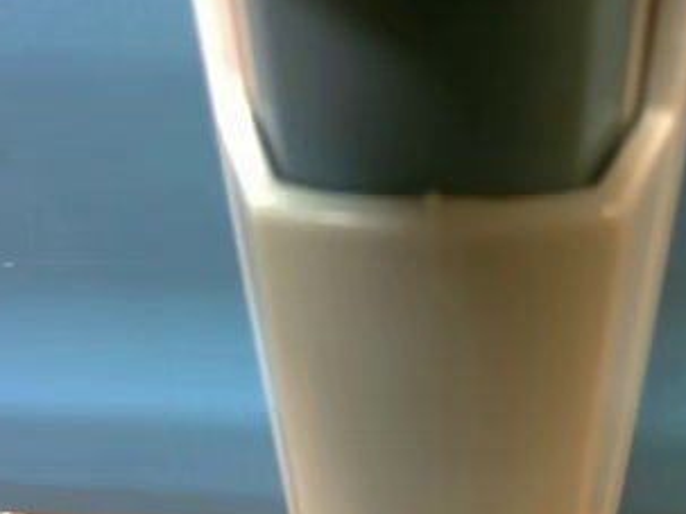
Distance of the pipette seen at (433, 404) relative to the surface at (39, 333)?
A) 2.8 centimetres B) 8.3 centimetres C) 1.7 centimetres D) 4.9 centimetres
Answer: D) 4.9 centimetres
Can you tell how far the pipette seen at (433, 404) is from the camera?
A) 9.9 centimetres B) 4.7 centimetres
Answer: B) 4.7 centimetres
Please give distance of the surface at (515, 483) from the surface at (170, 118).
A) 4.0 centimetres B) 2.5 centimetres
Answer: A) 4.0 centimetres
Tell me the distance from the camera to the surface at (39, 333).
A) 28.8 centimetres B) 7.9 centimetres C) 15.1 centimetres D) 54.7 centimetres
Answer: B) 7.9 centimetres
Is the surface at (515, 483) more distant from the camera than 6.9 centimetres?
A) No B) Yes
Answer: A) No
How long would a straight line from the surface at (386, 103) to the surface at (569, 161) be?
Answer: 1.1 centimetres
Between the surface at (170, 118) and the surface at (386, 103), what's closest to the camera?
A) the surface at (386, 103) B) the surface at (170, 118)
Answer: A) the surface at (386, 103)
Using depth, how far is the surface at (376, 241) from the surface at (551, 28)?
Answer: 1.5 centimetres
